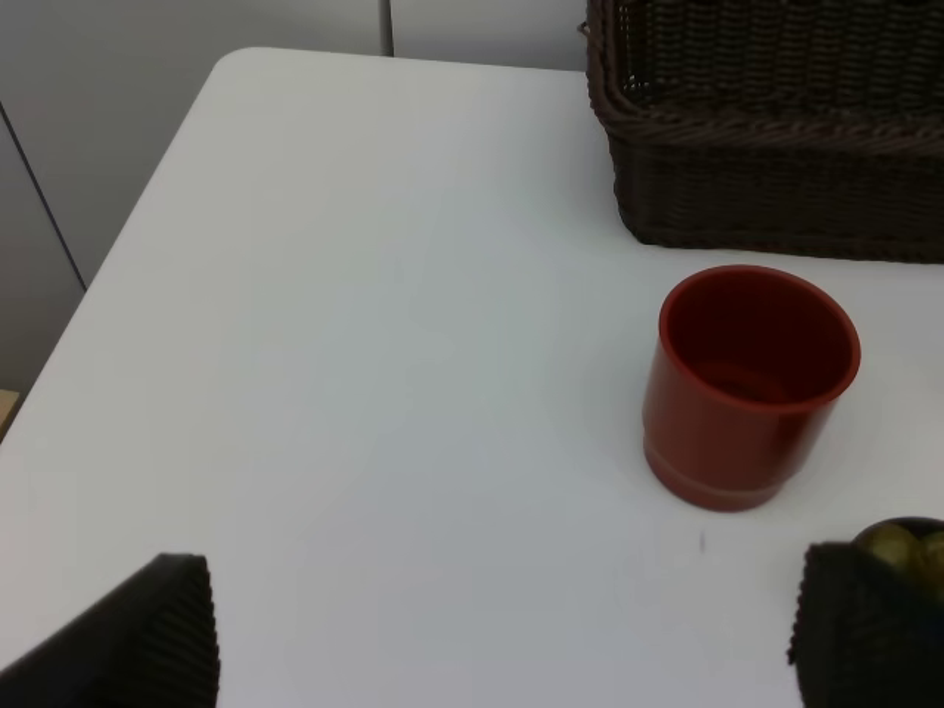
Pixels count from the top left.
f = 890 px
| the red cup - width | 2.9 in |
| the red cup longest dimension | 4.3 in |
| range to the red cup | 16.7 in |
